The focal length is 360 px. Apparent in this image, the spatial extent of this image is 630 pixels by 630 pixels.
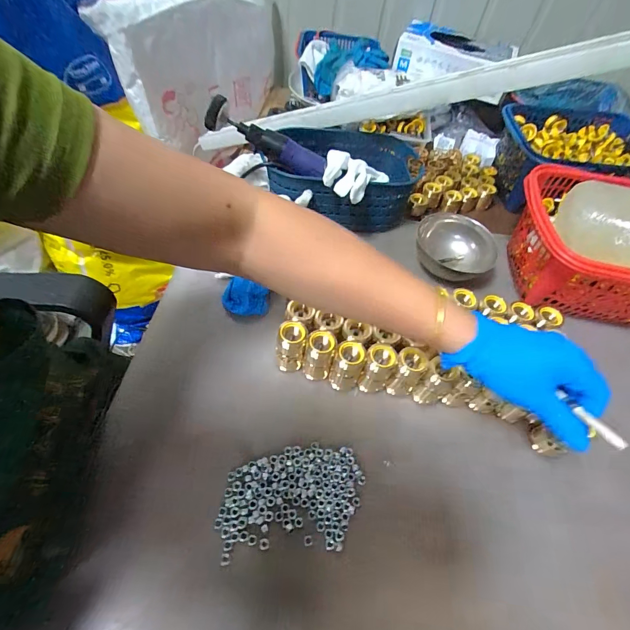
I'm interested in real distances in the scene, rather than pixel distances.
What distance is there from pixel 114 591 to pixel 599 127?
2.996 ft

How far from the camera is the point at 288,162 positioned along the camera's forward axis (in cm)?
52.5

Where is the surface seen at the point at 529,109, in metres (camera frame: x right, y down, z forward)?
(0.381, -0.366, 0.645)

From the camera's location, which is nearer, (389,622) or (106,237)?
(106,237)

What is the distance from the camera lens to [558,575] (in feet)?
1.028

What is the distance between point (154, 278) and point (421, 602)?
787 millimetres

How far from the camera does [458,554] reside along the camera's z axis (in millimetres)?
318

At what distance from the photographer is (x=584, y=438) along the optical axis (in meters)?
0.290

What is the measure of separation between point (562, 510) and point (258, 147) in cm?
55.7

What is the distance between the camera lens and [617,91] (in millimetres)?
699

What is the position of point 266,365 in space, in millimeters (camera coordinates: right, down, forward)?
(-56, 58, 416)

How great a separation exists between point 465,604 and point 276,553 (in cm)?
16.4

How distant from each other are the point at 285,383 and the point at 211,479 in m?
0.122

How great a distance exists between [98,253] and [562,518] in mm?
823

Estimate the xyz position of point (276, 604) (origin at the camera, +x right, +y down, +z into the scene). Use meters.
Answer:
(-0.033, 0.247, 0.309)

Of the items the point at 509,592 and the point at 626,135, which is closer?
the point at 509,592

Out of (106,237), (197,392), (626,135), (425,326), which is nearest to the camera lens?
(106,237)

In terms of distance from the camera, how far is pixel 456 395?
384 millimetres

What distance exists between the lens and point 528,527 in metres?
0.333

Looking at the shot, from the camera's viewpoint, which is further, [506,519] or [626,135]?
[626,135]

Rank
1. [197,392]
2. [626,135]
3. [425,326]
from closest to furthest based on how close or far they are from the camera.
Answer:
[425,326], [197,392], [626,135]

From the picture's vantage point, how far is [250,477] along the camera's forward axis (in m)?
0.336

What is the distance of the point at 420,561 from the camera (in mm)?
318
